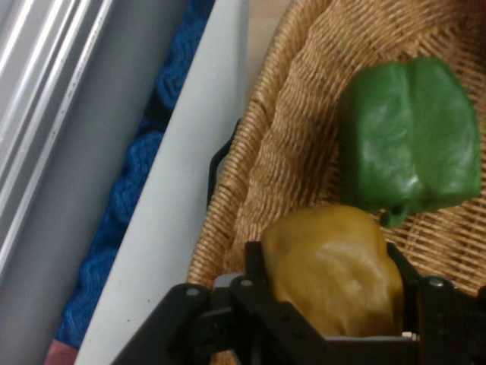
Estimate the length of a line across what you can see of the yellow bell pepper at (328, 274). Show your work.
Real span: about 4.0 cm
Opposite edges: (270, 283), (394, 265)
Span in pixels = sqrt((394 - 270)^2 + (283 - 265)^2) = 125 px
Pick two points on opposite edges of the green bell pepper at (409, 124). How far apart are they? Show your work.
Real span: about 7.4 cm
Opposite edges: (407, 63), (412, 213)
Span in pixels = sqrt((412 - 407)^2 + (213 - 63)^2) = 150 px
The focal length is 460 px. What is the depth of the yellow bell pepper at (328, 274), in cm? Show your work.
Depth = focal length * real span / span in pixels = 460 * 4.0 / 125 = 14.7 cm
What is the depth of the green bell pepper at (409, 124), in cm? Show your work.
Depth = focal length * real span / span in pixels = 460 * 7.4 / 150 = 22.7 cm
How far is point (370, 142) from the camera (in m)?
0.220
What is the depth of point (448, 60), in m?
0.282
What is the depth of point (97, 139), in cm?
53.5
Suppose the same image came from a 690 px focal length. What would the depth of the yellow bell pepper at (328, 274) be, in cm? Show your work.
Depth = focal length * real span / span in pixels = 690 * 4.0 / 125 = 22.1 cm
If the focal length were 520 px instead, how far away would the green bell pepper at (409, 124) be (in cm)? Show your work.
Depth = focal length * real span / span in pixels = 520 * 7.4 / 150 = 25.7 cm
